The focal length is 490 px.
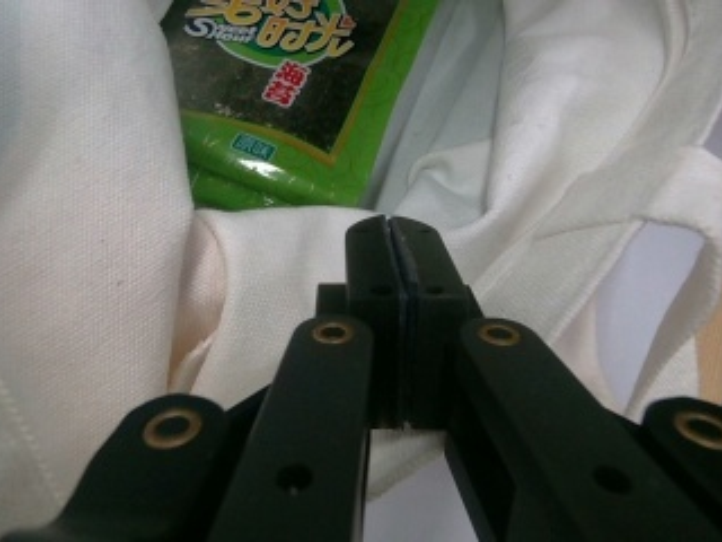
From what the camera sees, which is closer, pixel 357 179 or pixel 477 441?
pixel 477 441

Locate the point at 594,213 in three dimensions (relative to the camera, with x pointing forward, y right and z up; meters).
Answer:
(0.104, 0.049, 0.012)

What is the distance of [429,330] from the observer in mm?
81

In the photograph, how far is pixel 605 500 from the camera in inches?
1.93

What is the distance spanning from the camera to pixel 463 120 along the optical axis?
18.3 centimetres

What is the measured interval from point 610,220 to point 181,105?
125mm

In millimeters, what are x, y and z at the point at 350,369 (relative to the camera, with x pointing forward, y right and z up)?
(68, -1, -14)

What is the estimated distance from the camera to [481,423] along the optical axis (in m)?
0.07

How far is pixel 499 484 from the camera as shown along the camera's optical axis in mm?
65

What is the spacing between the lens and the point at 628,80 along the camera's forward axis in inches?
5.86

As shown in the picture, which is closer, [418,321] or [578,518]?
[578,518]

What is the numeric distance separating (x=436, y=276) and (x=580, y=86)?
0.10 metres

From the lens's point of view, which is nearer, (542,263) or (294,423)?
(294,423)

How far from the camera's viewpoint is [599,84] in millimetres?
152

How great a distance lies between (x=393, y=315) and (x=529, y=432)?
30 mm

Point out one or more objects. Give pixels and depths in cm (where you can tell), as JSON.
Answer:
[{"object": "packet", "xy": [292, 68], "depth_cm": 16.5}, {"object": "tote bag", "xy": [262, 281]}]

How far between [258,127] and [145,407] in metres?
0.11

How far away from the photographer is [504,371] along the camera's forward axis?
68 millimetres
